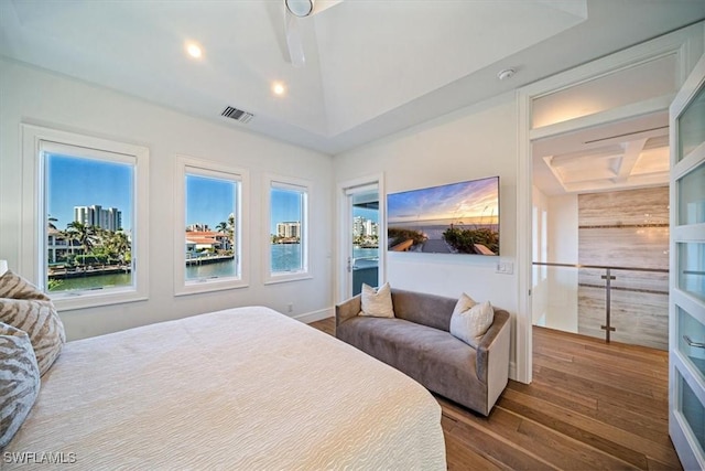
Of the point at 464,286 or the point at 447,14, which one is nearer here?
the point at 447,14

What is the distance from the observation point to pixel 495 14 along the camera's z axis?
1.92m

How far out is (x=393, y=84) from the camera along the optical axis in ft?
8.82

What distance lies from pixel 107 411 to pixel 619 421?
3.14m

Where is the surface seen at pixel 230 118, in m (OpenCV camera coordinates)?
(-1.48, -1.42, 3.03)

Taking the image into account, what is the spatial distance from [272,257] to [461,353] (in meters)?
2.77

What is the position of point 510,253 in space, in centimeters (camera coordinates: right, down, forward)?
(158, 18, 251)

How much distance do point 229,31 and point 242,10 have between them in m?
0.22

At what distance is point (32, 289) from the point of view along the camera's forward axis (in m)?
1.46

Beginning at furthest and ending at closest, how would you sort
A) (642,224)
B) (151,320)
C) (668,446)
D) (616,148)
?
(642,224) > (616,148) > (151,320) > (668,446)

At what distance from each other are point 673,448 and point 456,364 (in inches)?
53.1

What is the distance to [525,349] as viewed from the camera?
2395 millimetres

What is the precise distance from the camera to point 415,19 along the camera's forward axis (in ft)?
7.13

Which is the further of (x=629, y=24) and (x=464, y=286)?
(x=464, y=286)

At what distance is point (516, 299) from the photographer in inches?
96.4

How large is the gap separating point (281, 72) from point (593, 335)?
17.2ft

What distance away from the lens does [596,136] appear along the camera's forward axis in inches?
111

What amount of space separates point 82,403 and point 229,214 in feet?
8.54

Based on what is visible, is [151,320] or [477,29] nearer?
[477,29]

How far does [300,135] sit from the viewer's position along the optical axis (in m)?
3.52

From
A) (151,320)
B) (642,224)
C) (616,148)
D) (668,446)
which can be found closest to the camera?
(668,446)

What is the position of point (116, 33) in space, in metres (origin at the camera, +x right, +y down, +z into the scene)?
(-1.92, -1.64, 2.03)

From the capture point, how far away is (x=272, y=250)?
375 cm
